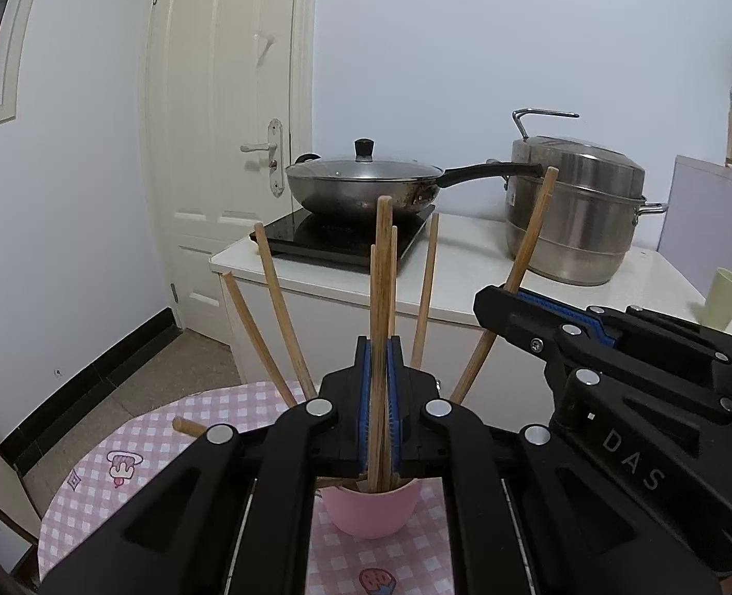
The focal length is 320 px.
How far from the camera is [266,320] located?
551 millimetres

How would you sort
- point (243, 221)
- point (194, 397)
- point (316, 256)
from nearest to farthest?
point (194, 397), point (316, 256), point (243, 221)

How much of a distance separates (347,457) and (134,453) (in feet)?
1.16

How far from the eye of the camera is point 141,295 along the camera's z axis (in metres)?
1.36

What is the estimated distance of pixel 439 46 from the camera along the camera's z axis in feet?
2.03

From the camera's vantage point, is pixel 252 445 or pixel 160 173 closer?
pixel 252 445

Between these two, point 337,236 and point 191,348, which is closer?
point 337,236

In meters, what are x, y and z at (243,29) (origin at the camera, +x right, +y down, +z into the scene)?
(-0.431, -0.881, 0.733)

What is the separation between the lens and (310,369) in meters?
0.57

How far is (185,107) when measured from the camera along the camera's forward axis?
951mm

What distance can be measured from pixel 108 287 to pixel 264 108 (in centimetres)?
111.5

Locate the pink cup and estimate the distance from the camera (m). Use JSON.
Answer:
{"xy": [371, 514], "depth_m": 0.183}

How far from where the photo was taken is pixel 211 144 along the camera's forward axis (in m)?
0.99

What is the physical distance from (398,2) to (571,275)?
80.7cm

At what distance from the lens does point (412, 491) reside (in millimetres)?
182

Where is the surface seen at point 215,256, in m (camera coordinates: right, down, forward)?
(-0.290, -0.072, 0.564)

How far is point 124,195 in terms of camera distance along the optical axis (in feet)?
3.71

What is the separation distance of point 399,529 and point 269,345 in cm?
42.7
